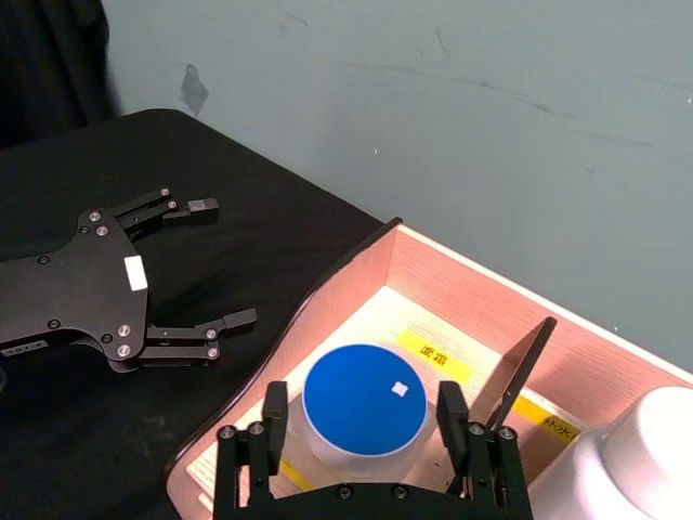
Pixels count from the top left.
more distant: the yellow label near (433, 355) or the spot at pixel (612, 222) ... The spot at pixel (612, 222).
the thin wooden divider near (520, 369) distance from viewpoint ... 20.6 cm.
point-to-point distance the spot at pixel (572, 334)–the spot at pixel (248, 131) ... 50.9 cm.
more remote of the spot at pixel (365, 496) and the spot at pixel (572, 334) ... The spot at pixel (572, 334).
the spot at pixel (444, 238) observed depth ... 47.0 cm.
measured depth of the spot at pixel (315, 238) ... 47.7 cm.
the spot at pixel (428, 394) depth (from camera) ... 24.6 cm.
